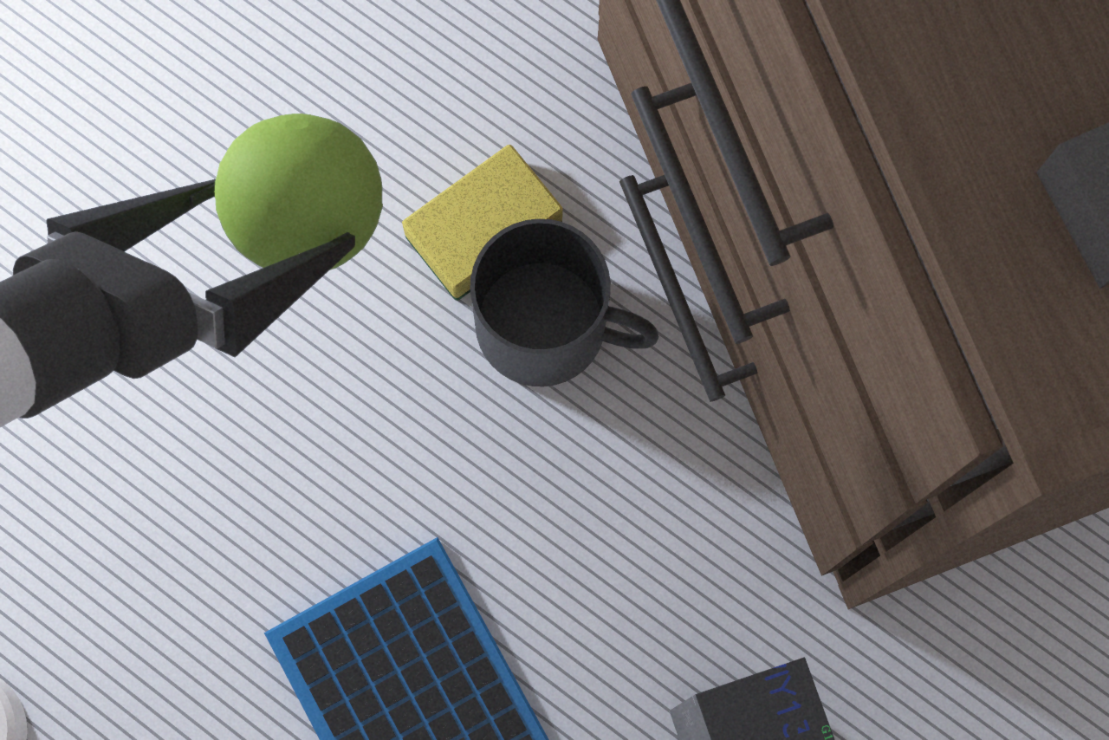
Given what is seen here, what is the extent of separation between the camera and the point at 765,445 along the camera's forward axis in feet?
3.993

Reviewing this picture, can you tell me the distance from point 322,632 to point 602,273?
0.298m

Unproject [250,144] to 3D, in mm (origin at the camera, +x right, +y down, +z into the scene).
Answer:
(-145, -108, 850)

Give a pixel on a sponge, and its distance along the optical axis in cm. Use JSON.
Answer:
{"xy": [476, 216], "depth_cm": 121.9}

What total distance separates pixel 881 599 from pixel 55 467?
564 millimetres

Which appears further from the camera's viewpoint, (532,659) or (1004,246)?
(532,659)

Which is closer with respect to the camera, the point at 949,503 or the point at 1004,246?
the point at 1004,246

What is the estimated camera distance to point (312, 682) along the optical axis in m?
1.163

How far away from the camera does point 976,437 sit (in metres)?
0.759

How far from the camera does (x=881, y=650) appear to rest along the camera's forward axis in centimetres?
118.6

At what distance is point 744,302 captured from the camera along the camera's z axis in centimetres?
110.3

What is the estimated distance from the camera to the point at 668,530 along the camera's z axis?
47.36 inches

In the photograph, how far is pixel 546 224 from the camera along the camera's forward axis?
115.7 centimetres

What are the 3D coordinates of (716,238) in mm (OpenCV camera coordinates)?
(101, -82, 1116)

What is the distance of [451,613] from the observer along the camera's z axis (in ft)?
3.845

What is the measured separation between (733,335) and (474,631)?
1.000ft

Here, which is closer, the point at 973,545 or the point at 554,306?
the point at 973,545

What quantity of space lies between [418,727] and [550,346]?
27.2 cm
